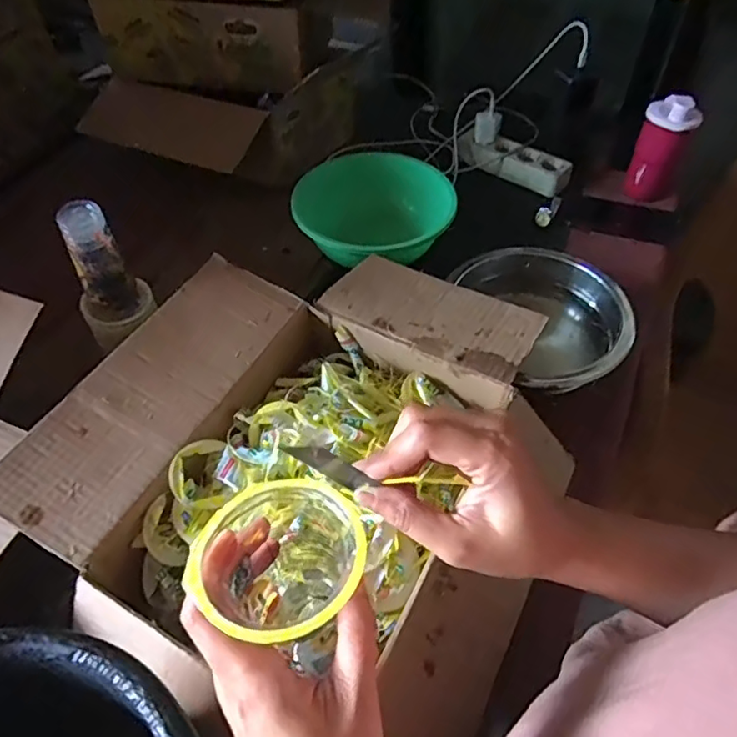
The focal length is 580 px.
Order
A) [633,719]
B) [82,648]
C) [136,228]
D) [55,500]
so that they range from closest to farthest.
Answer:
[633,719] → [82,648] → [55,500] → [136,228]

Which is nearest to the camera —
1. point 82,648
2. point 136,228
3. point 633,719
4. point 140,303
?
point 633,719

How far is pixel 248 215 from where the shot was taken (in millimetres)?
860

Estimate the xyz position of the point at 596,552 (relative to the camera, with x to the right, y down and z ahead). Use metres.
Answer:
(0.112, 0.090, 0.284)

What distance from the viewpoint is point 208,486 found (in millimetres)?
529

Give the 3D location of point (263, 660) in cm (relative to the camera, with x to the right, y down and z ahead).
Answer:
(-4.1, 11.4, 22.5)

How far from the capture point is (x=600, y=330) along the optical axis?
0.729m

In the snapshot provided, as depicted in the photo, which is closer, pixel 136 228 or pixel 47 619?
pixel 47 619

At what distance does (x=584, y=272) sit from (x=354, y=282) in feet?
0.974

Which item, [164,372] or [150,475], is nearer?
[150,475]

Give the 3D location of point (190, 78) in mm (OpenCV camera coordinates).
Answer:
(-297, -483, 964)

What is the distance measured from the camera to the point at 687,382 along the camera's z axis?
128.9 centimetres

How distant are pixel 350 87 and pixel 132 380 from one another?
31.56 inches

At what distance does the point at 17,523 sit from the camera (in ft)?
1.516

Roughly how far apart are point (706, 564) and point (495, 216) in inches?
29.25

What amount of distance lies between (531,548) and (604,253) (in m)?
0.744

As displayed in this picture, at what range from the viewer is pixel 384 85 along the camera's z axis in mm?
1148

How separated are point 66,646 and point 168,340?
30.5 cm

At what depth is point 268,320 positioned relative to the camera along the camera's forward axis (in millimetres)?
604

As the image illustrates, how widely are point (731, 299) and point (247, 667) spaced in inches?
49.25

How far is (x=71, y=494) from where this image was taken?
481 millimetres

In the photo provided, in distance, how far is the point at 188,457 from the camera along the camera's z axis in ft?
1.696

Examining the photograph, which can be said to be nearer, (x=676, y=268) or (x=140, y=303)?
(x=140, y=303)
